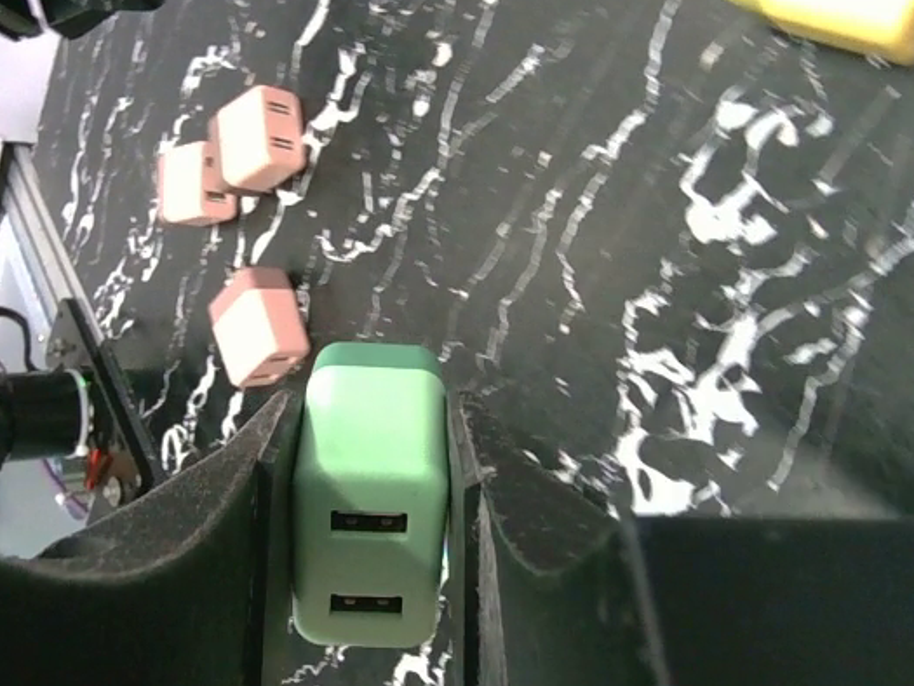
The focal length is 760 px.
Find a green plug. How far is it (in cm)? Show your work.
Location: (369, 483)
Endpoints: (370, 343), (370, 646)
Size in pixels = 646 − 343 = 303 px
Real size ≈ 5.2 cm
Distance = focal length × real size / size in pixels = 760 × 5.2 / 303 = 13.0 cm
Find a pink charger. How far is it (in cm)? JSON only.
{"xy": [263, 342], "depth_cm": 34.5}
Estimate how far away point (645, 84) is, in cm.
23.2
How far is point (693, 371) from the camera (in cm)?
22.0
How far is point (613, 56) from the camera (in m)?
0.241
